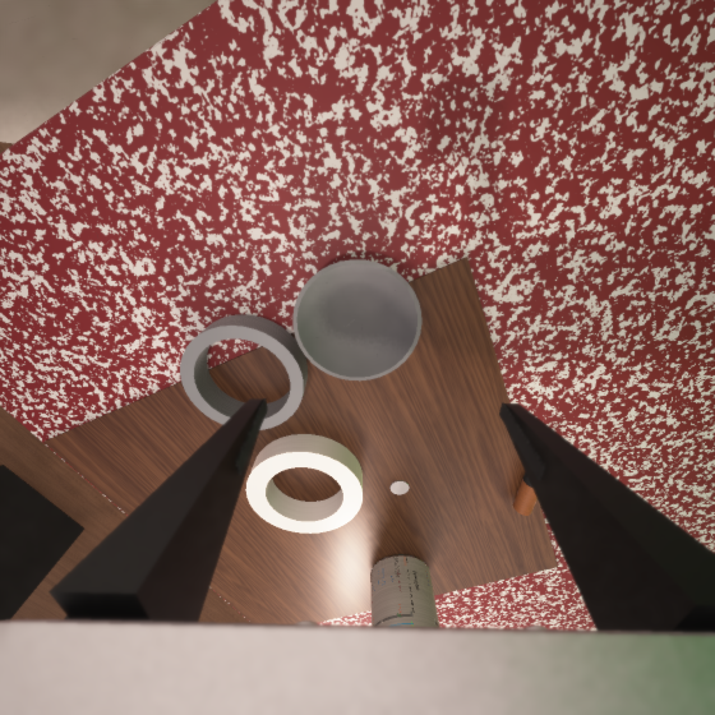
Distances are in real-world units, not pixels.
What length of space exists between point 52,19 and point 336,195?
0.331 meters

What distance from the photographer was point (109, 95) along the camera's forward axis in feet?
0.646

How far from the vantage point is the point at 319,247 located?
0.236m

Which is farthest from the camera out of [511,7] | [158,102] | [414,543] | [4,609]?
[4,609]

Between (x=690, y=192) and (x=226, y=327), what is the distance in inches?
13.02

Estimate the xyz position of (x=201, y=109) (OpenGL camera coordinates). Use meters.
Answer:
(-0.096, 0.153, -0.199)

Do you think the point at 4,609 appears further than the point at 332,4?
Yes

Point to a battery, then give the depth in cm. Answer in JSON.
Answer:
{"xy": [525, 498], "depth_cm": 32.6}

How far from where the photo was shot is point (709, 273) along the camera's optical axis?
0.242m

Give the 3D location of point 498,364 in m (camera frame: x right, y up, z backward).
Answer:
(0.120, -0.006, -0.275)

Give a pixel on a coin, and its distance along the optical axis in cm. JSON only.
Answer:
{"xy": [400, 487], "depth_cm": 34.0}

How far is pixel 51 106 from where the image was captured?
0.395 m

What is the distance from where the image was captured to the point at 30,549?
1.364m

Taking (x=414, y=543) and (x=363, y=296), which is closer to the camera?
(x=363, y=296)

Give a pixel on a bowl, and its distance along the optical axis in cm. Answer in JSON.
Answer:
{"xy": [356, 319], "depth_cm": 25.4}

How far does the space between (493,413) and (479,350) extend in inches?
2.68

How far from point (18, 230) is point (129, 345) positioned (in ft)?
0.341

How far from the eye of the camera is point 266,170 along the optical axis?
21.4cm

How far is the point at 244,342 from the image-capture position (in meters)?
0.271

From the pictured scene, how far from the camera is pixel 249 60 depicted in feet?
0.620
